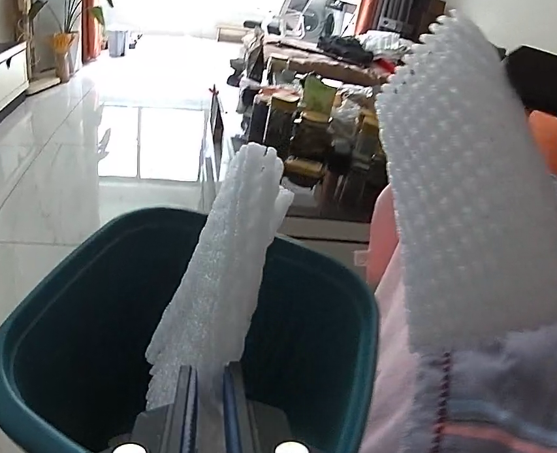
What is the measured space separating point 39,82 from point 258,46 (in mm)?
1823

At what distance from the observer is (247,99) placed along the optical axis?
138.9 centimetres

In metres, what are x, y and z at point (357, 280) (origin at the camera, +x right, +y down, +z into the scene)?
(0.055, 0.036, 0.271)

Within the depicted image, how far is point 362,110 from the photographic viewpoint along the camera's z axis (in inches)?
43.83

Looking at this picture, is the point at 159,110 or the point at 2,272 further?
the point at 159,110

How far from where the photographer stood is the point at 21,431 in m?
0.127

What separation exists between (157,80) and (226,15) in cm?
189.6

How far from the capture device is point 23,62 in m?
2.053

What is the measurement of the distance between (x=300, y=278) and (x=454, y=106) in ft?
0.577

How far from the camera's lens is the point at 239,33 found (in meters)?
3.750

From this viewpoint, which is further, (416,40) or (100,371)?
(416,40)

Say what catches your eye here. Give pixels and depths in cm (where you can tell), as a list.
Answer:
- white foam-net sleeve (221,272)
- teal plastic waste bin (29,344): 17.9 cm

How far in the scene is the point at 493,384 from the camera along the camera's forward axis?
0.462 feet

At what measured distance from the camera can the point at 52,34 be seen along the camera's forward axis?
7.875 feet

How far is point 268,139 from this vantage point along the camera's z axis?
1076mm

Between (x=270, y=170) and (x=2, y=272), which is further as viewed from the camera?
(x=2, y=272)

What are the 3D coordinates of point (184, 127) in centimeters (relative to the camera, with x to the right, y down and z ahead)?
(-50.5, -55.9, 214.6)

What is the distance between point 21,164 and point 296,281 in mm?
1742
